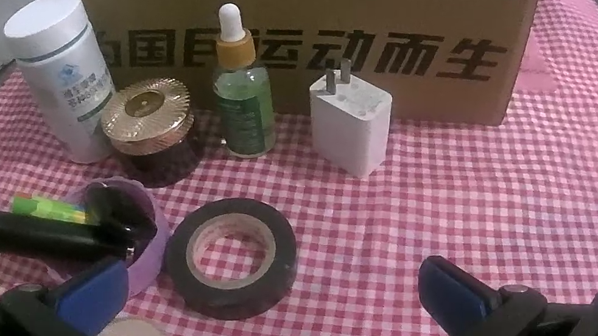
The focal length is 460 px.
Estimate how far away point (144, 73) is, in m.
0.299
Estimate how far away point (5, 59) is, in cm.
122.2
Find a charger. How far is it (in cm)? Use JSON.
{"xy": [352, 124], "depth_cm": 24.4}
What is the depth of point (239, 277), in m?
0.229
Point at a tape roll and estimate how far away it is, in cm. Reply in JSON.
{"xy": [231, 258], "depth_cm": 23.7}
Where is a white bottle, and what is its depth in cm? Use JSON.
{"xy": [63, 78], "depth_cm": 24.3}
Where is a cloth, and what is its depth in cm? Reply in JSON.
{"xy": [522, 212], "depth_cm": 23.8}
